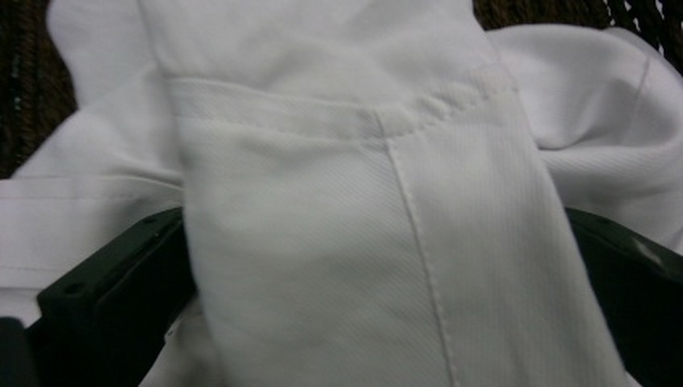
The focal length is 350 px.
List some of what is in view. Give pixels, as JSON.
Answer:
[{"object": "white garment", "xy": [347, 242]}]

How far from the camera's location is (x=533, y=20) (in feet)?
0.539
